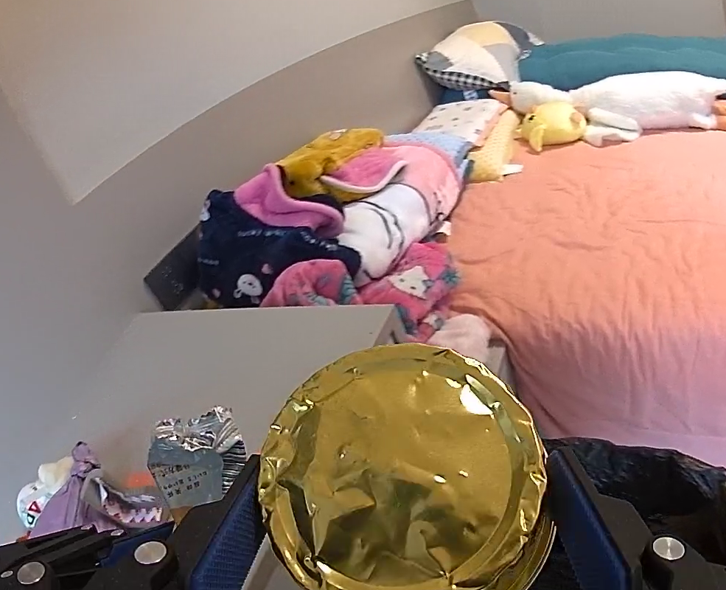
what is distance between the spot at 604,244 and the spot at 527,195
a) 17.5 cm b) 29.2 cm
b
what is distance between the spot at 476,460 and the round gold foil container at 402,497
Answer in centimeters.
1.8 cm.
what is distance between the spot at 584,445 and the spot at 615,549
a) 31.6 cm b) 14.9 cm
a
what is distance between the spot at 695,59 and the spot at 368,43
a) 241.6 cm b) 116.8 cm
b
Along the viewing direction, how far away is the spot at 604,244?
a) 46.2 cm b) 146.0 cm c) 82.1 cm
c
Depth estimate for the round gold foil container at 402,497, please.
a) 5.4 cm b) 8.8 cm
b
